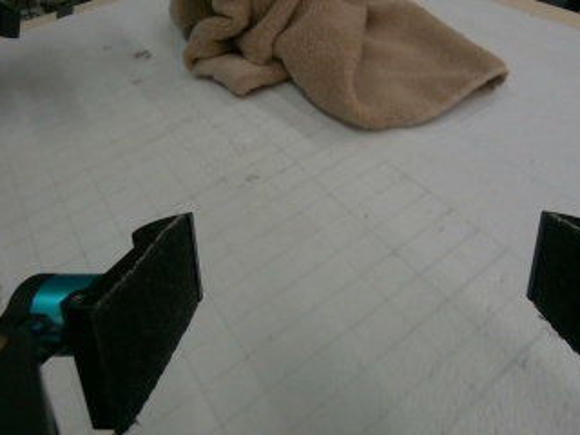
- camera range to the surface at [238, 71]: 33 cm
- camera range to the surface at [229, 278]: 22 cm
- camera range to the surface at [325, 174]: 26 cm
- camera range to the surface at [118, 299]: 7 cm
